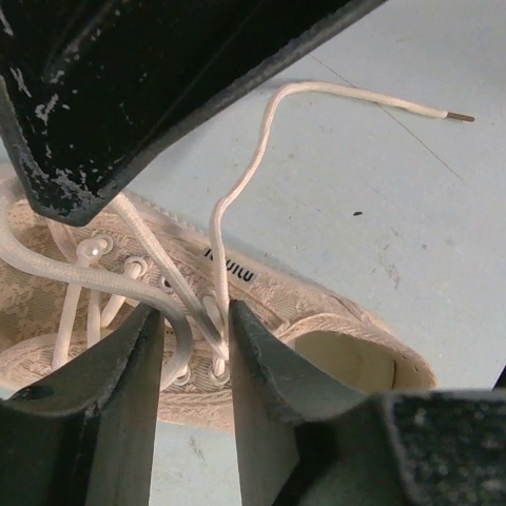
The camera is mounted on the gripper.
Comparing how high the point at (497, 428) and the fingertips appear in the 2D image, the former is lower.
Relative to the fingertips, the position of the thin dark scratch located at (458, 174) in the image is higher.
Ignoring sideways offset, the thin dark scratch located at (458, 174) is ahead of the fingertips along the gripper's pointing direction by 12.8 centimeters.
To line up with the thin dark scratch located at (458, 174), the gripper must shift right.
